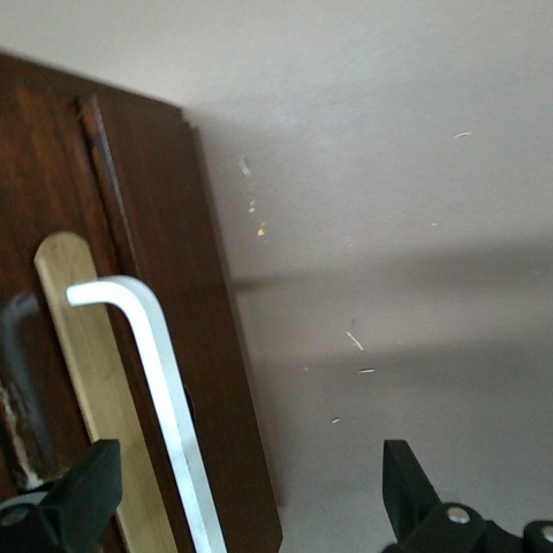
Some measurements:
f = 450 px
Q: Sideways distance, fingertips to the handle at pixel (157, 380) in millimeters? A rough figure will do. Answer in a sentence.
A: That's 36 millimeters to the left.
